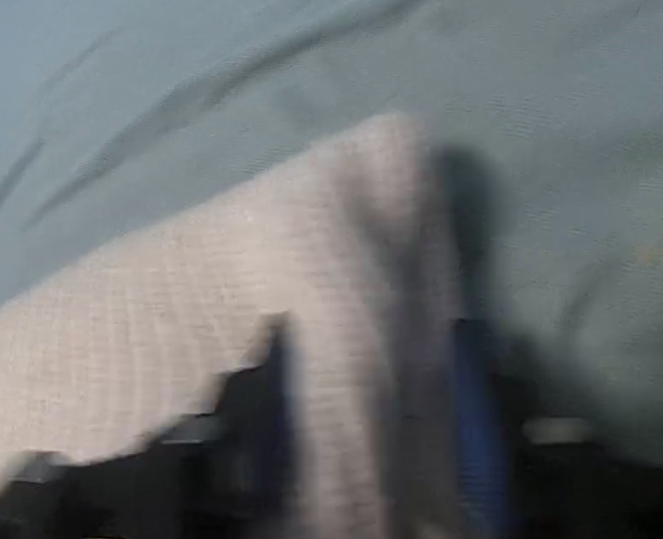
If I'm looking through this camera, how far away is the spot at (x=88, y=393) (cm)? As far as I can tell, the spot at (x=88, y=393) is 16.3 cm from the camera.
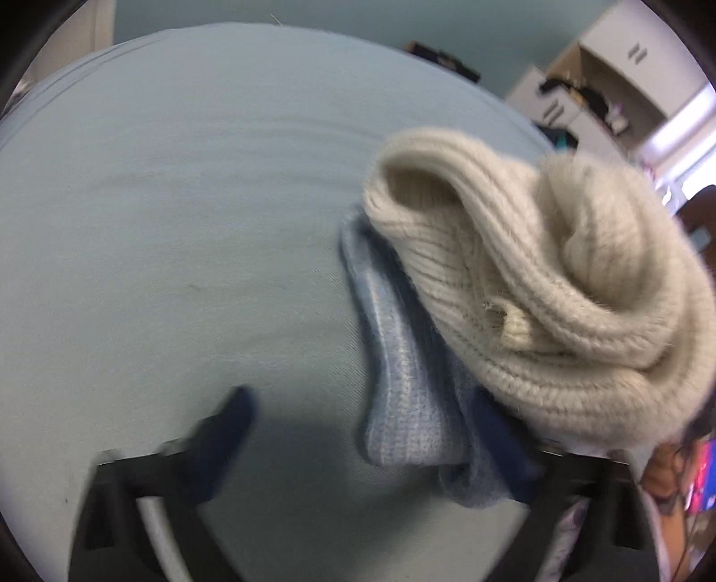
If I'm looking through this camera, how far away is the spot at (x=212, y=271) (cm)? As far as I can tell, the spot at (x=212, y=271) is 12.9 cm from the camera.
